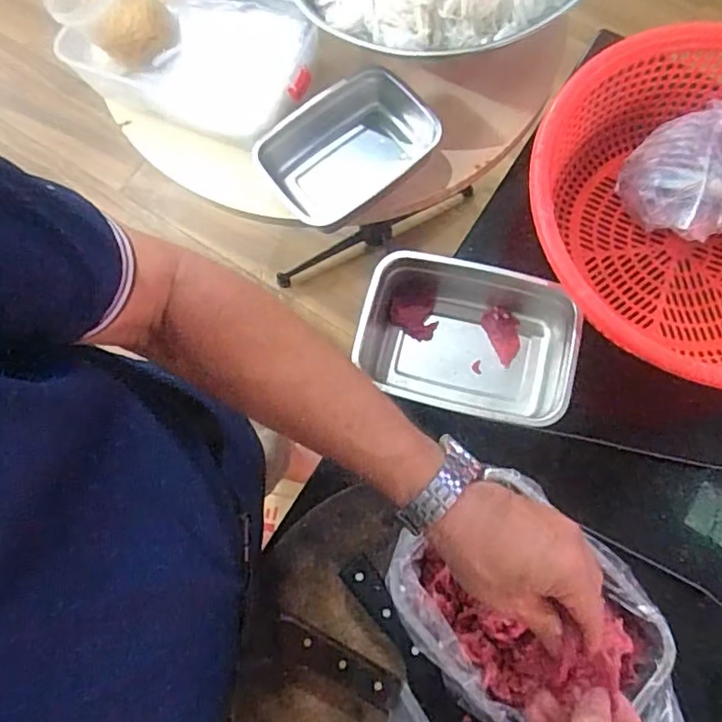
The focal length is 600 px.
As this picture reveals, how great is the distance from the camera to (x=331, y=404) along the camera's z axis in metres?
0.36

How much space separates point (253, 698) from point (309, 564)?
0.12 metres

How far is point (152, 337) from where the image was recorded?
1.185 ft

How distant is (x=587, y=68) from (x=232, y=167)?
1.395ft

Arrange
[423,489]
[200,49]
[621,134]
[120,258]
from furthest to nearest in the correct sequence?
1. [200,49]
2. [621,134]
3. [423,489]
4. [120,258]

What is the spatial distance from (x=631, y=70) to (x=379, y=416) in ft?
1.59

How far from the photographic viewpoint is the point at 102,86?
26.57 inches

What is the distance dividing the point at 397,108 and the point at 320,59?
0.12 metres

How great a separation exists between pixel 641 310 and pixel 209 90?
617 millimetres

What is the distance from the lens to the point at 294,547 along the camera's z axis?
1.979 ft

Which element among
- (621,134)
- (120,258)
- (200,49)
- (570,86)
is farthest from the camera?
(200,49)

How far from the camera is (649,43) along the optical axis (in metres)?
0.56

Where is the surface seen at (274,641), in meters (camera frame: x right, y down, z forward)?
(-0.076, 0.256, 0.579)

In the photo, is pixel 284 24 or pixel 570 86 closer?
pixel 570 86

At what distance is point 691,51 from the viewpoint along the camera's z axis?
1.870 feet

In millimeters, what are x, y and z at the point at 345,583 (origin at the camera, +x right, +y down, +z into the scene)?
(-11, 207, 582)

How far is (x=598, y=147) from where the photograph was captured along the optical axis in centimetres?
65.9

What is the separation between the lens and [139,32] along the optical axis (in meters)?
0.64

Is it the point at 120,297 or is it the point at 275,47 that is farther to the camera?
the point at 275,47

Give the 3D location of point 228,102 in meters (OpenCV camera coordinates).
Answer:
(-0.175, -0.349, 0.802)

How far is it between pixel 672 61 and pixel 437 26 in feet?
0.82

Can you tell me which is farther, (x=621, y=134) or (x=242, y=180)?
(x=242, y=180)

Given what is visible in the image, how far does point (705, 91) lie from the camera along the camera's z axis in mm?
615
